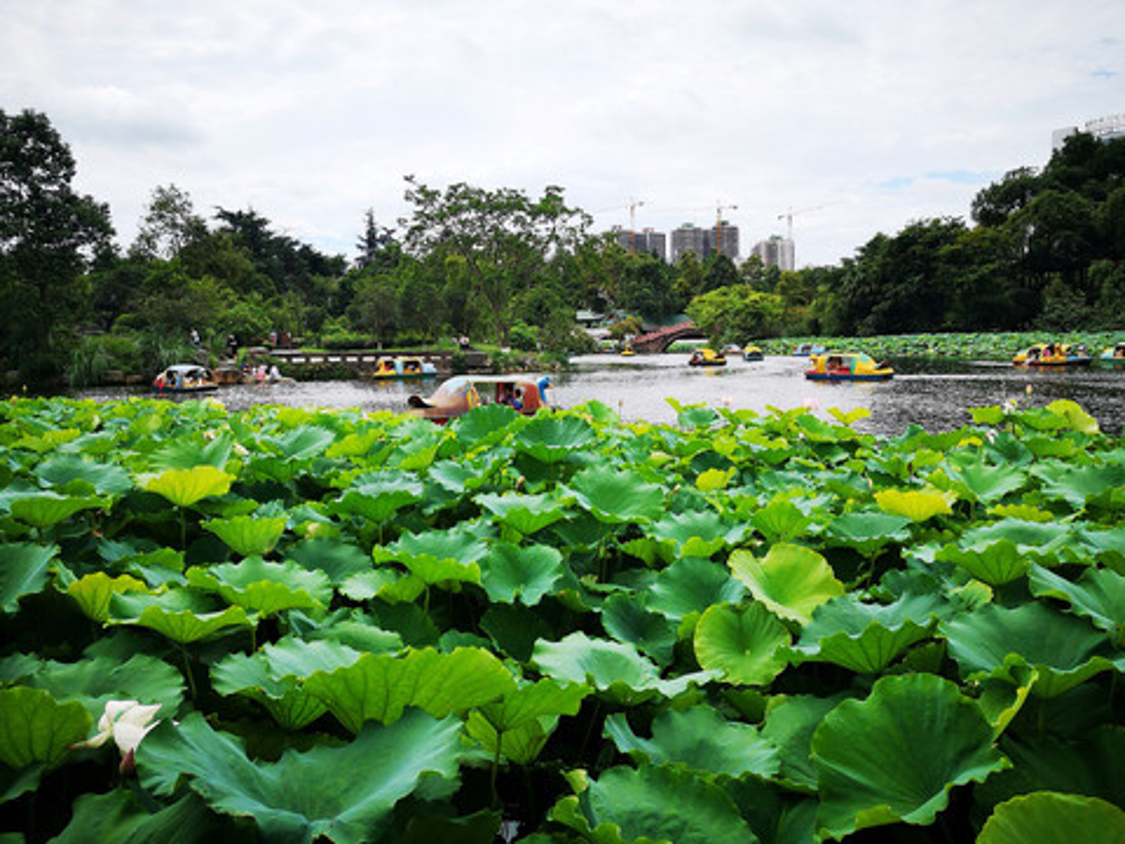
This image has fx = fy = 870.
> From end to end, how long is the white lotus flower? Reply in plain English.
Along its longest axis, the white lotus flower measures 16 centimetres.
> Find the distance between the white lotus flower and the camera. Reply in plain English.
Along the camera's viewing axis, the white lotus flower is 145 centimetres out.
